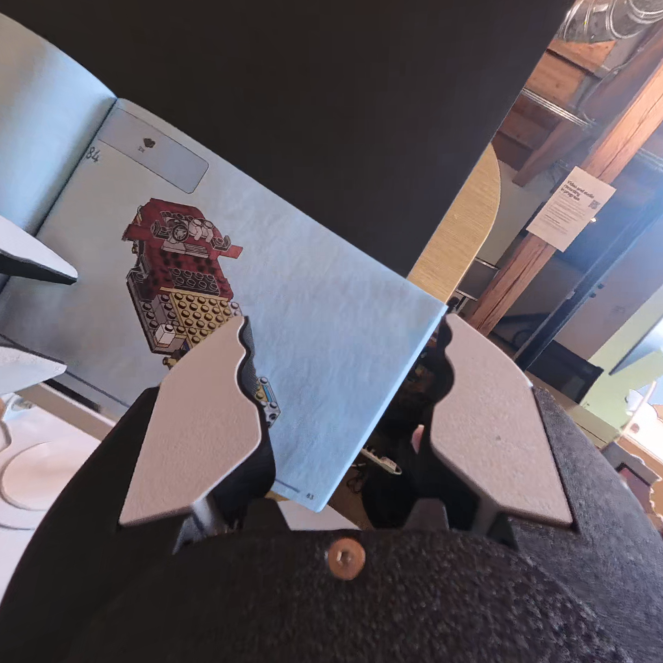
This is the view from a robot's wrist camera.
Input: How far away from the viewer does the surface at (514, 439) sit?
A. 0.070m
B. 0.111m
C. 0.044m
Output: A
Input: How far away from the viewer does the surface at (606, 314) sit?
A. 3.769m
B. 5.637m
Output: A
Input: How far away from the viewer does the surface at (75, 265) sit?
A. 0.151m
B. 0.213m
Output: A
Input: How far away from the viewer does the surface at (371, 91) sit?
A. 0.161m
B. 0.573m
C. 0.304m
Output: A
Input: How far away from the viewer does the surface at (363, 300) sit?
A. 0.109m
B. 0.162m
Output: B
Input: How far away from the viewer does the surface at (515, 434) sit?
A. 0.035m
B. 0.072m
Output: B
